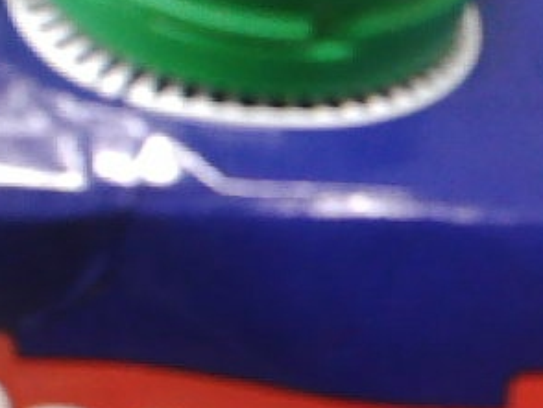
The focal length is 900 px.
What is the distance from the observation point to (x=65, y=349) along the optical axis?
5.5cm

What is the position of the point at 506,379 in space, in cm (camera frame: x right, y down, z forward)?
(1.4, 1.0, 5.4)

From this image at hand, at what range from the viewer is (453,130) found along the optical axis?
54 millimetres

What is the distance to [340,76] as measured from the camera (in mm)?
54

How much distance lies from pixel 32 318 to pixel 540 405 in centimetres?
3.1

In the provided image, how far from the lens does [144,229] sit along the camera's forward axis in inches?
2.00

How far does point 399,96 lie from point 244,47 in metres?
0.010

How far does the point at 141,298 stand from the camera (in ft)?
0.174

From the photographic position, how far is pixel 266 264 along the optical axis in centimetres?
5.1

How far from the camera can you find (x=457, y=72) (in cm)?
5.7

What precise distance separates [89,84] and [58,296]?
1.3cm

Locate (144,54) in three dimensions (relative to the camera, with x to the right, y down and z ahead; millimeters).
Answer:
(-8, -9, 54)

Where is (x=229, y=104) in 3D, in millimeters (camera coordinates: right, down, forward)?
(-2, -6, 54)

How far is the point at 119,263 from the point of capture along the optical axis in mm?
52

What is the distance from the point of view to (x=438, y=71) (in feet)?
0.187
